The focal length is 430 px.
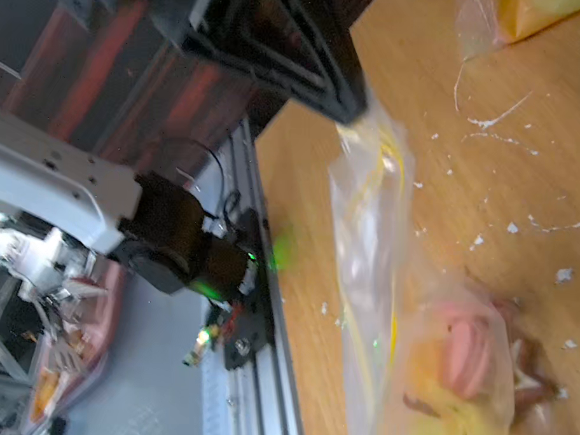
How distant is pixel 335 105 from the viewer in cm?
18.2

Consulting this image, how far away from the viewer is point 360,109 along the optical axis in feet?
0.588

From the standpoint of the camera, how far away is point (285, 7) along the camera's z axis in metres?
0.172

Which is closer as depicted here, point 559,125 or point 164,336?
point 559,125

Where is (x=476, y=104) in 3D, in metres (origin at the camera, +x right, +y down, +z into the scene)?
(0.158, -0.088, 0.351)

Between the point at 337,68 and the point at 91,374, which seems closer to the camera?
the point at 337,68

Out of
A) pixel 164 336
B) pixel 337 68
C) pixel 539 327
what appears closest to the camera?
pixel 337 68

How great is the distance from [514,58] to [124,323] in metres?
0.677

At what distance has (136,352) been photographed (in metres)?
0.661

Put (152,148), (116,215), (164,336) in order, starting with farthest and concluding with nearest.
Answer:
(152,148) > (164,336) > (116,215)

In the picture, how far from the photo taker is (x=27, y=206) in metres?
0.379

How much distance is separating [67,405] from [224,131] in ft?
1.663

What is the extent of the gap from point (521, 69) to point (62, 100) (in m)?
0.646

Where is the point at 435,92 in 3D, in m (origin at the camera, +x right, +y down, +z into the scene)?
(0.139, -0.108, 0.398)

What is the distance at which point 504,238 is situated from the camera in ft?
0.892

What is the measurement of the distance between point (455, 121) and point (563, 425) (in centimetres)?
24.3

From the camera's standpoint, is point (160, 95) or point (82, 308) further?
point (82, 308)

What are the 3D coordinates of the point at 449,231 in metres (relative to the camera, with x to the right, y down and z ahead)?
(0.123, 0.010, 0.312)

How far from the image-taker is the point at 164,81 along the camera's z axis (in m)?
0.711

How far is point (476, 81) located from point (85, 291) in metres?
0.722

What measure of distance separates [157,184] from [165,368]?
253 mm

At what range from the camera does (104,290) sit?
0.802 metres

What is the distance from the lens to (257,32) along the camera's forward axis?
0.192 metres
